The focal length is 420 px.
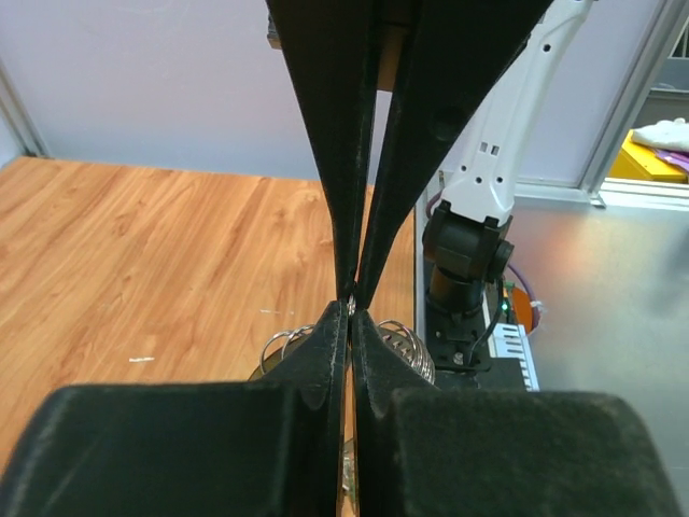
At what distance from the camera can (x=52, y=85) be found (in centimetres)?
71.1

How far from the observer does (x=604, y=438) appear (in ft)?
0.104

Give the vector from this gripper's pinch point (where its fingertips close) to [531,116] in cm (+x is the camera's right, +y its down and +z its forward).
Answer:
(15.9, -14.6, 21.7)

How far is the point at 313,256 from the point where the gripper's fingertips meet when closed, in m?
0.434

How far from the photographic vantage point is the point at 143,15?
0.623 meters

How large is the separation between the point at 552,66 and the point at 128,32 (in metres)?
0.621

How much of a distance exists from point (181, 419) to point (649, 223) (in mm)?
802

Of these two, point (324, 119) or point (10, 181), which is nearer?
point (324, 119)

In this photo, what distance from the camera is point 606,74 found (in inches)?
23.86

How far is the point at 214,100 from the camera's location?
0.701 meters

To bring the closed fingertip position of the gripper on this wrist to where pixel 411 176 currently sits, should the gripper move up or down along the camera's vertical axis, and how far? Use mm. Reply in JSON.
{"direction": "up", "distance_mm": 41}

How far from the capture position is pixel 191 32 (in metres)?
0.633

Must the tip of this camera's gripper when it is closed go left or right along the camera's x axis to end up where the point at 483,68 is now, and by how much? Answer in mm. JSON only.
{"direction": "right", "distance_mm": 27}

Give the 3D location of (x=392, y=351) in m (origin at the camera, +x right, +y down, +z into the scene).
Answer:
(0.010, 0.021, 0.098)

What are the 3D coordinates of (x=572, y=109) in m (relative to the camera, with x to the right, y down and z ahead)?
(0.342, -0.237, 0.644)

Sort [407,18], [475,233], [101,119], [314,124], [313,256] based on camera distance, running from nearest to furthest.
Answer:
[407,18] → [314,124] → [475,233] → [313,256] → [101,119]

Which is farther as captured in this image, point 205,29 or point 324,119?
point 205,29

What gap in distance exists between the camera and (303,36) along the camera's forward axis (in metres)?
0.081

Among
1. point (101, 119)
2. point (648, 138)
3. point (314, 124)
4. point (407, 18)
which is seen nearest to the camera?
point (407, 18)

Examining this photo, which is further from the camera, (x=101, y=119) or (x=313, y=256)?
(x=101, y=119)

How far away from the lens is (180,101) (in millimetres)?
709

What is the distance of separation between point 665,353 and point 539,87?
1.153 ft

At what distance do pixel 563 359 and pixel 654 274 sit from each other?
23.0cm

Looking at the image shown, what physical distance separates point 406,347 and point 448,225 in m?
0.140

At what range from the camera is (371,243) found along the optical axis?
128mm

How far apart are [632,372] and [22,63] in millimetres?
998

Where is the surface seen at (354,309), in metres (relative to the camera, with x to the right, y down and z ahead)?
(0.001, 0.015, 0.137)
